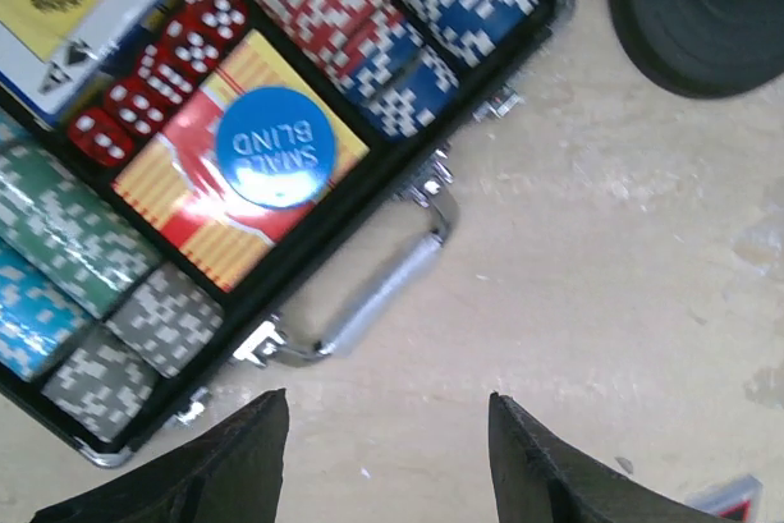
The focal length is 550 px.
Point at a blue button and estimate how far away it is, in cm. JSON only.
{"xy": [274, 137], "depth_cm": 22.8}
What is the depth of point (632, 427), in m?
0.31
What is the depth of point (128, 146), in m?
0.23
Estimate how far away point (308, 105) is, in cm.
22.7
